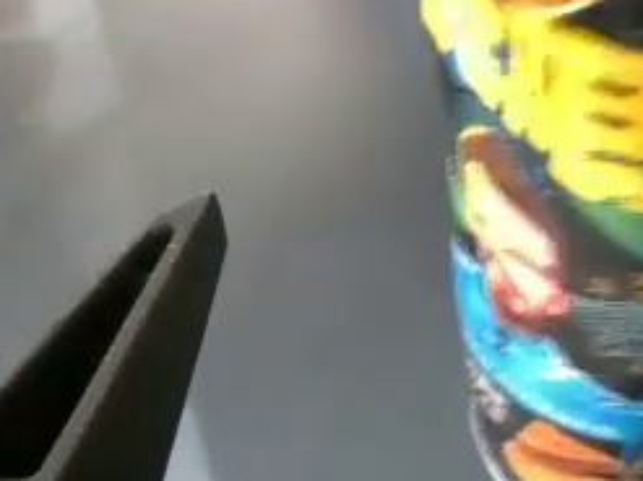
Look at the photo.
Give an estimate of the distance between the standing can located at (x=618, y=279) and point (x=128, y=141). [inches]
9.1 inches.
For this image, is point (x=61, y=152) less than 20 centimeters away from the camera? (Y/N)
N.
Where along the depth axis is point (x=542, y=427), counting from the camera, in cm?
15.3 centimeters.
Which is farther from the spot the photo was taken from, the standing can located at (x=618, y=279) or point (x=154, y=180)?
Point (x=154, y=180).
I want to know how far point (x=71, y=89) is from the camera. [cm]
33.6 centimeters.
